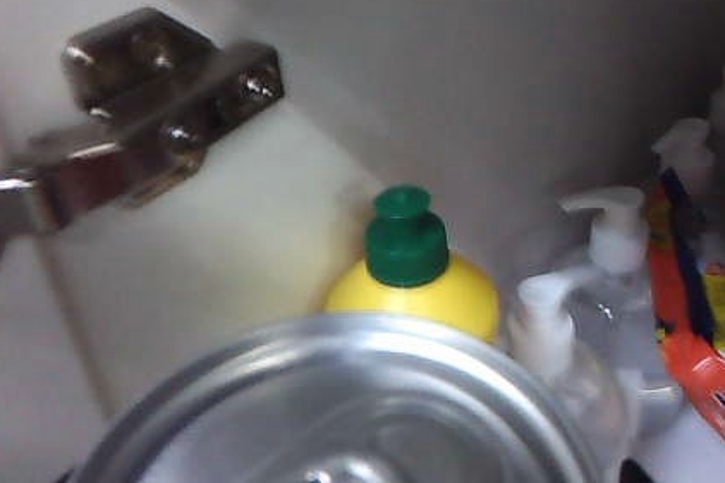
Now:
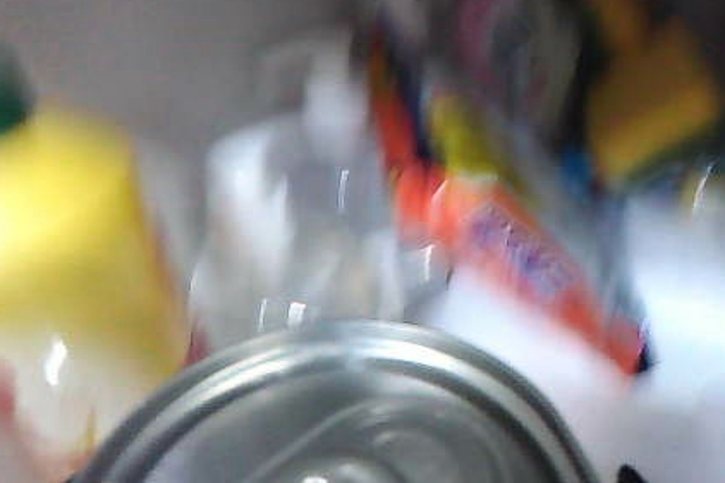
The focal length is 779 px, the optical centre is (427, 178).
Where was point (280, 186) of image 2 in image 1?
[567, 324]
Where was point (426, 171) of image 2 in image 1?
[692, 341]
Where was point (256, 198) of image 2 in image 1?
[546, 331]
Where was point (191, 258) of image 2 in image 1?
hidden
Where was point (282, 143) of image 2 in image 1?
[574, 289]
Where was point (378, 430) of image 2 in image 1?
moved
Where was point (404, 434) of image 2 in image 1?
moved
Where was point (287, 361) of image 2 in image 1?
moved
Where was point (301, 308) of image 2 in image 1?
hidden
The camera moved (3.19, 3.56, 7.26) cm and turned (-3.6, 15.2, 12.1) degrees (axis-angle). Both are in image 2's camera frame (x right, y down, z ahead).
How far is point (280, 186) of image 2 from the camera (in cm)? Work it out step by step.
Same point in image 1: (567, 324)
Lens distortion: small
Without the rotation = (567, 324) rotated by (3.6, -15.2, -12.1) degrees = (382, 262)
Shift in x = 382 - 280 = 102 px
Pixels from centre = 382 - 427 = -45 px
Depth = (focal length · move right - pixels from centre · move ahead) / shift = (779 · 3.19 - (-45) · 7.26) / 102 = (2485.01 - (-326.7)) / 102 = 2811.71 / 102 = 27.6 cm
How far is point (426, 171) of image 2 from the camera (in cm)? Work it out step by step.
Same point in image 1: (692, 341)
Lens distortion: small
Without the rotation = (692, 341) rotated by (3.6, -15.2, -12.1) degrees = (497, 249)
Shift in y = 249 - 171 = 78 px
Pixels from centre = 249 - 178 = 71 px
Depth = (focal length · move down - pixels from centre · move ahead) / shift = (779 · 3.56 - 71 · 7.26) / 78 = (2773.24 - 515.46) / 78 = 2257.78 / 78 = 28.9 cm
